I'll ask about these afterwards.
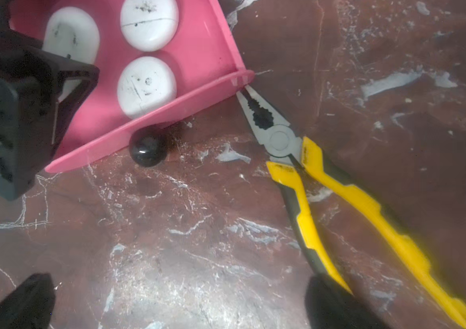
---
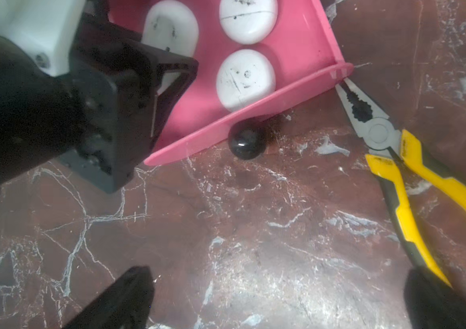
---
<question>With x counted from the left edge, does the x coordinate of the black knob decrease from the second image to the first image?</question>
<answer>yes</answer>
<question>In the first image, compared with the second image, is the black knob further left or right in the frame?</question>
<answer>left</answer>
